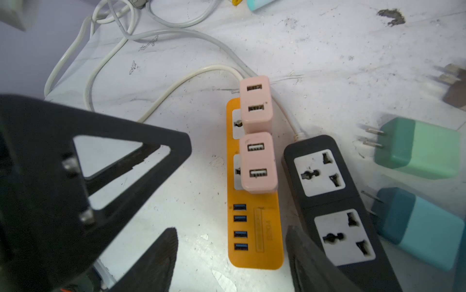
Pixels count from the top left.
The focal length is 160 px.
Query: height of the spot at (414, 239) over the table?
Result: The spot at (414, 239) is 2.7 cm above the table.
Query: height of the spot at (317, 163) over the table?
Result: Measured up from the table, the spot at (317, 163) is at 3.1 cm.
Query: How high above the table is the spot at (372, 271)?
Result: Measured up from the table, the spot at (372, 271) is at 3.1 cm.
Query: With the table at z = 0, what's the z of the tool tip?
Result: The tool tip's height over the table is 9.3 cm.
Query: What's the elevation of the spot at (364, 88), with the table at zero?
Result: The spot at (364, 88) is 0.0 cm above the table.
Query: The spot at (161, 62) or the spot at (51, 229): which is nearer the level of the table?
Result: The one that's lower is the spot at (161, 62).
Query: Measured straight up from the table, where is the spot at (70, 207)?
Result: The spot at (70, 207) is 14.5 cm above the table.
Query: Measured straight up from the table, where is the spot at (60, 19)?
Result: Relative to the table, the height of the spot at (60, 19) is 3.4 cm.
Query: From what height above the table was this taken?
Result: The lens's height over the table is 19.5 cm.
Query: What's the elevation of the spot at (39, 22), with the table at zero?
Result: The spot at (39, 22) is 5.3 cm above the table.
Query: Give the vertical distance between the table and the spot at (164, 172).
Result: Measured up from the table, the spot at (164, 172) is at 10.8 cm.
